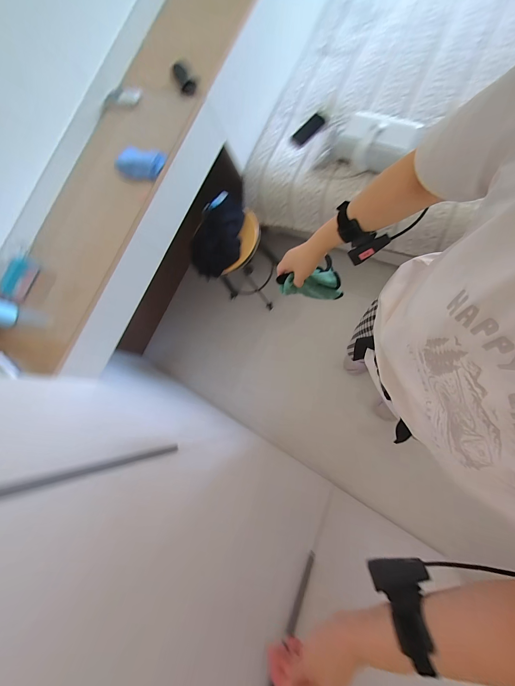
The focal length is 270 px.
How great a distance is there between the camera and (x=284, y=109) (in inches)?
41.45

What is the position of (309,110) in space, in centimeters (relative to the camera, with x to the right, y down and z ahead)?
(20.4, -91.1, 104.7)

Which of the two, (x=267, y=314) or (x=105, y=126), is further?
(x=267, y=314)

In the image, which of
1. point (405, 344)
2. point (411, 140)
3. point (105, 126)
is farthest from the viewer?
point (105, 126)

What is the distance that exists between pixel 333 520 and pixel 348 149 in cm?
134.4

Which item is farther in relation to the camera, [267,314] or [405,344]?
[267,314]

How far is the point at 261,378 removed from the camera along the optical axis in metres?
1.292

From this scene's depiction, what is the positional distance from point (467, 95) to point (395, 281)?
0.918 metres

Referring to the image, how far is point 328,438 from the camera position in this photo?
1205 millimetres

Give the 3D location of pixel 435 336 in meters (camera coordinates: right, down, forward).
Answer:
(0.166, -0.006, 0.250)

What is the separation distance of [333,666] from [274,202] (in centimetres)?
123.4

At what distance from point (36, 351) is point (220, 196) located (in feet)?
2.963

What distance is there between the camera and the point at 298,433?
48.29 inches

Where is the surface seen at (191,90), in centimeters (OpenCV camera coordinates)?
(-21.5, -82.2, 87.0)

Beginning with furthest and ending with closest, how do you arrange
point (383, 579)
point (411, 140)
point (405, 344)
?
point (411, 140) > point (383, 579) > point (405, 344)

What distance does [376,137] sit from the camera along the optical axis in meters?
0.866

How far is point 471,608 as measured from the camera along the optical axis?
0.287 metres

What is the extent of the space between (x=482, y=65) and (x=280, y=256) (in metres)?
0.902

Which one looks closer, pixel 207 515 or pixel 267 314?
pixel 207 515

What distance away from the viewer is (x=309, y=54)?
3.366 ft

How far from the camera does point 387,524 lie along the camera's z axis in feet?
3.296

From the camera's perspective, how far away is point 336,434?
120.7cm

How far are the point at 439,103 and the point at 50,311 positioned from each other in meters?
1.539
